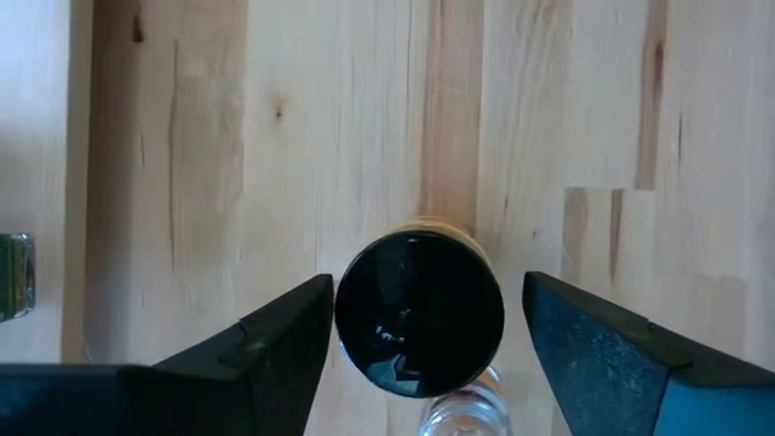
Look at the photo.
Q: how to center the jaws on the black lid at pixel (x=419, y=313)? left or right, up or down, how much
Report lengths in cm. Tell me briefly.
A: Shift it 0.2 centimeters to the left and 0.8 centimeters down.
